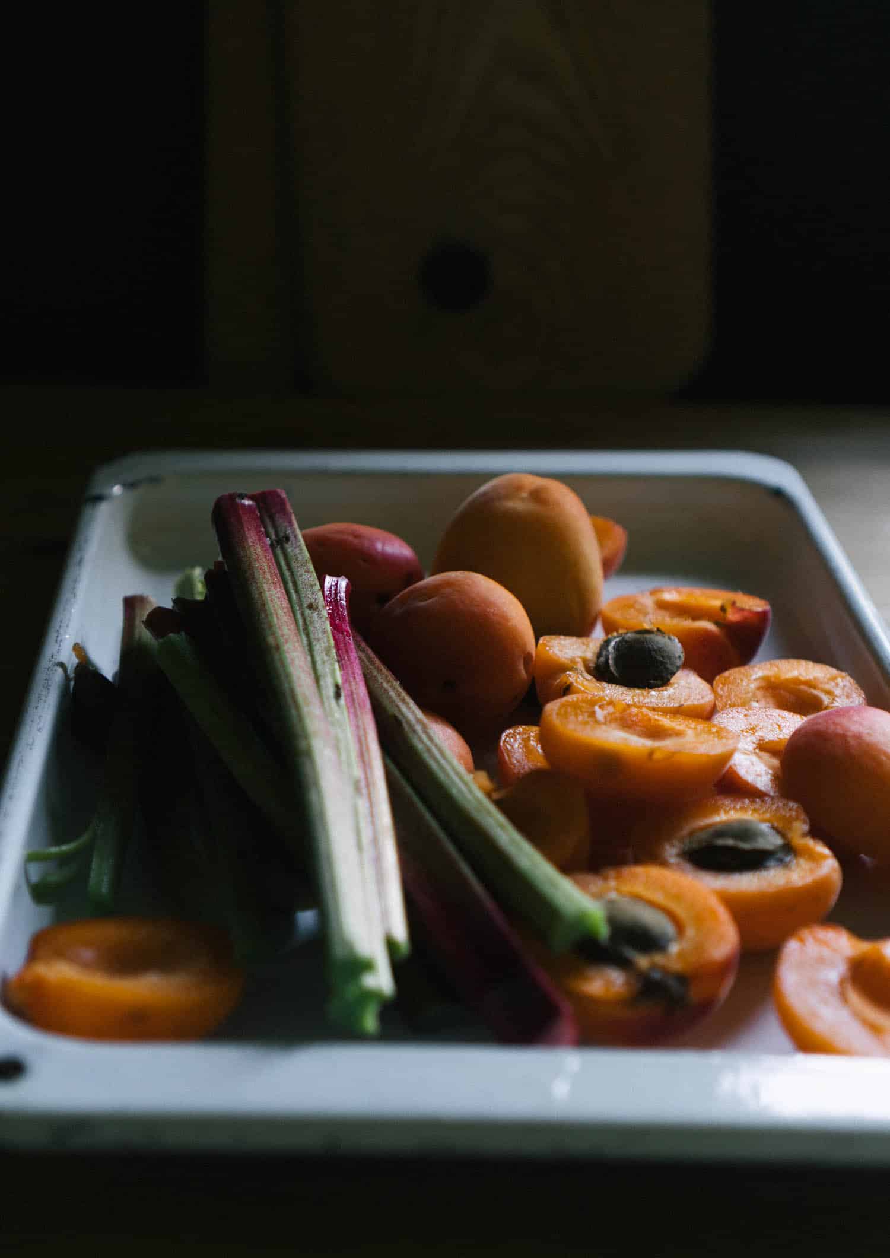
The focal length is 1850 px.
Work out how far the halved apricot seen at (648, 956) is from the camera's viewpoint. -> Somewhere near 428 millimeters.
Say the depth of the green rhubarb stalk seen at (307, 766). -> About 447 millimeters.
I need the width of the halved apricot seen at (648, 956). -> Best guess: 45 millimeters.
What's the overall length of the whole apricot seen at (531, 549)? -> I make the whole apricot seen at (531, 549) about 54 millimeters.
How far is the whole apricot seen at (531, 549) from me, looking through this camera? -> That's 582 millimeters.
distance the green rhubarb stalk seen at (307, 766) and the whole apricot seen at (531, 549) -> About 159 millimeters, straight-line.
